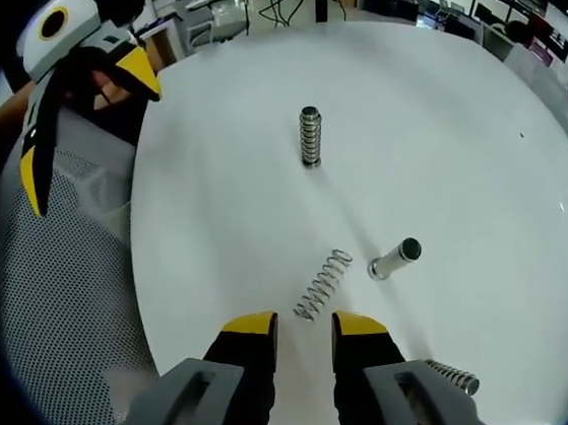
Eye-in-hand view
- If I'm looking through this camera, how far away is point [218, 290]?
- 15 cm
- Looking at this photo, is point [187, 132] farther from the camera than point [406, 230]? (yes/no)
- yes
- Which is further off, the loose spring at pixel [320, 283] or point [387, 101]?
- point [387, 101]
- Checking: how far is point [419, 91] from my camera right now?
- 22 cm
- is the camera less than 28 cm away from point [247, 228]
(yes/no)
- yes
